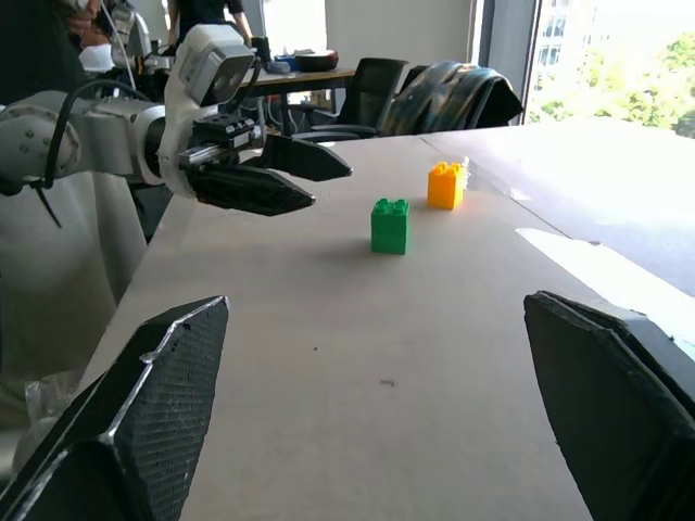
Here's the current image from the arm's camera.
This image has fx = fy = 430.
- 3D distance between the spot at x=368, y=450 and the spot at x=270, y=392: 0.068 m
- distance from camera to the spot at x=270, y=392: 0.248 m
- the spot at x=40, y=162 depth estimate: 0.334 m
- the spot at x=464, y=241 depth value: 0.398 m
